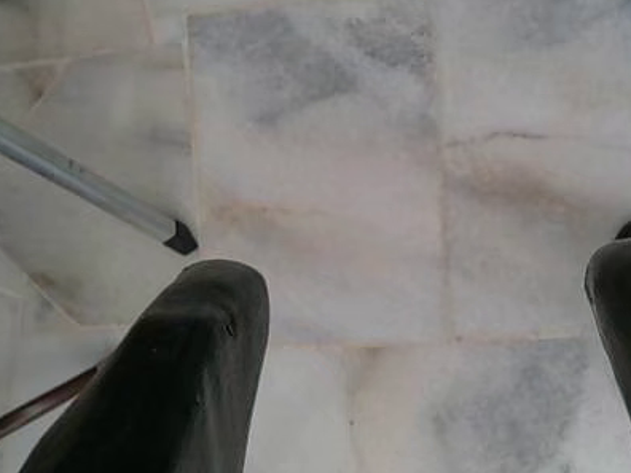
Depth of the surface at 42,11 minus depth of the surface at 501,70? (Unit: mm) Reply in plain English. 168mm, approximately.
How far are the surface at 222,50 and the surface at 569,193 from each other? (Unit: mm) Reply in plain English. Close to 386mm.
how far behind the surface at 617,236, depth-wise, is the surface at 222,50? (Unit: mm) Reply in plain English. The surface at 222,50 sits 115mm further back.
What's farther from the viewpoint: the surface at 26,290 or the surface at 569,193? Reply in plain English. The farther one is the surface at 26,290.
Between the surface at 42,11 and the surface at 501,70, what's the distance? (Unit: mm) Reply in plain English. Just about 521mm.
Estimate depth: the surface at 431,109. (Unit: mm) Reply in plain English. Maybe 632mm.
